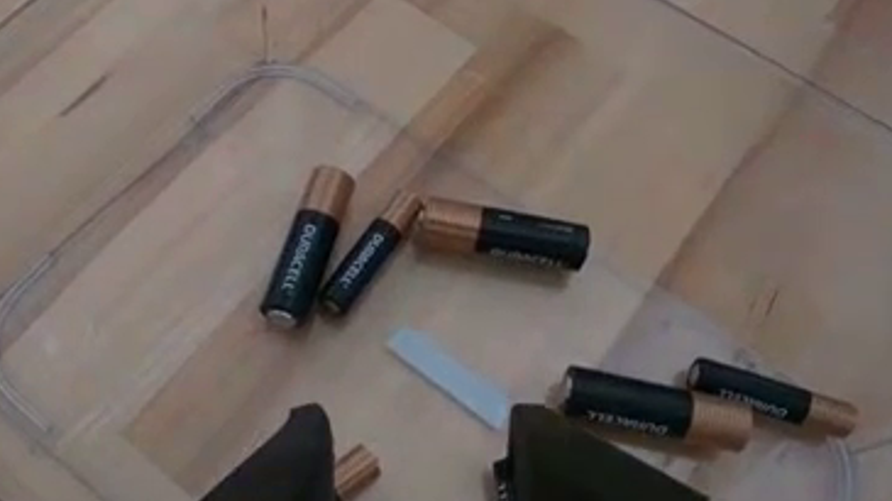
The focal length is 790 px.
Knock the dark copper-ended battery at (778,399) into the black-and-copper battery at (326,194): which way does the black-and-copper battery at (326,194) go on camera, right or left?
left
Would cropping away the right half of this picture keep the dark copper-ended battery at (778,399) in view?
no
